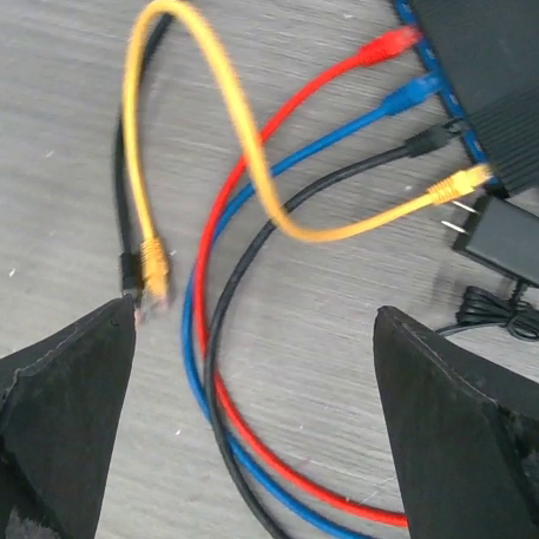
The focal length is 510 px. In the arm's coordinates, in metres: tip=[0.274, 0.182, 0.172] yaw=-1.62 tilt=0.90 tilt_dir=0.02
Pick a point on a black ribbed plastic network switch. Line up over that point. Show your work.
Black ribbed plastic network switch: pixel (504, 58)
Where the gripper would land: (278, 288)
Gap right in the picture ≈ 0.121 m
Gap up in the picture ≈ 0.125 m
Picture right, in the arm's axes = (cos(yaw), sin(yaw)) = (cos(-1.62), sin(-1.62)) = (-0.049, -0.999)
Picture up, in the arm's axes = (-sin(yaw), cos(yaw)) = (0.999, -0.049)
Move = gap right × picture right + gap up × picture up = 0.121 × (-0.049, -0.999) + 0.125 × (0.999, -0.049) = (0.119, -0.127) m
Goal = tip + move = (0.274, 0.182) + (0.119, -0.127) = (0.393, 0.055) m
Length of the move = √(0.119² + (-0.127)²) = 0.174 m
Lined up before moving (within 0.02 m)? 0.174 ≥ 0.02, so no
